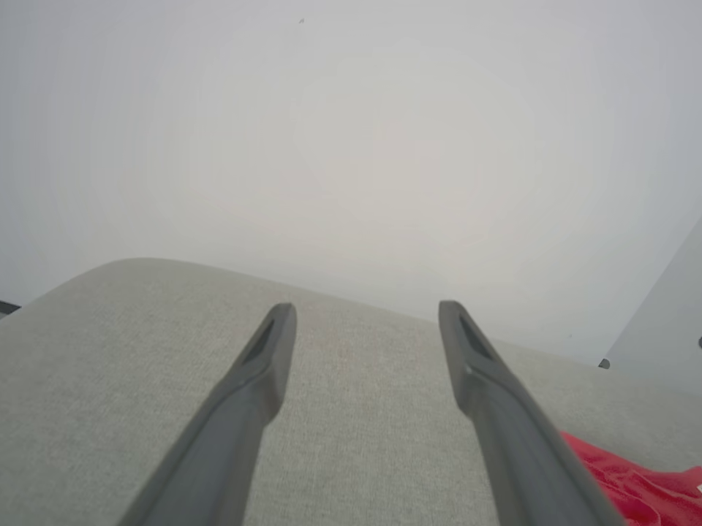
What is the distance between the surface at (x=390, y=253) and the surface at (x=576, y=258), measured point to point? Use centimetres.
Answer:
36.2
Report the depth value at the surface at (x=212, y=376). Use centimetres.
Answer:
32.5
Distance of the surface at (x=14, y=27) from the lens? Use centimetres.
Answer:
59.1
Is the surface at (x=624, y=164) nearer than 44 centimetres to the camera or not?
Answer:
No.
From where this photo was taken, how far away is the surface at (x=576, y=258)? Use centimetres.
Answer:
67.0
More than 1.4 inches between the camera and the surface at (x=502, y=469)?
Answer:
Yes.
